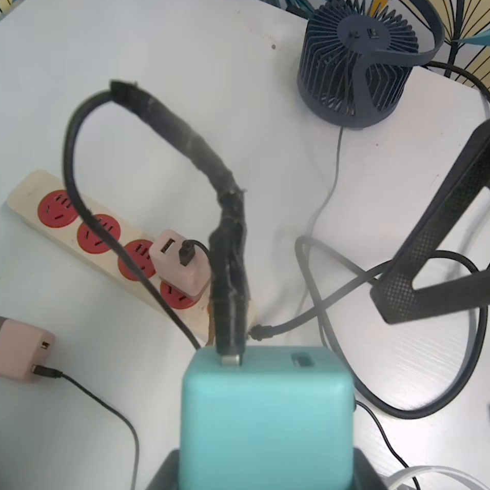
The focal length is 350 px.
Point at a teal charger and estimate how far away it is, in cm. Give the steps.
Position in the image: (266, 444)
Opposite edges: (179, 460), (353, 462)
Size in the image = sqrt((353 - 179)**2 + (462 - 460)**2) = 174 px
Physical size ~ 3.9 cm
Distance = focal length * physical size / size in the image = 350 * 3.9 / 174 = 7.8 cm
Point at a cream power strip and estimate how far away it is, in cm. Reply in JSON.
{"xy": [40, 200], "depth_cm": 31.7}
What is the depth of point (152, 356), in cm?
30.3
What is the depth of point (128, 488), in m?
0.27
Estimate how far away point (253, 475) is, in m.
0.08
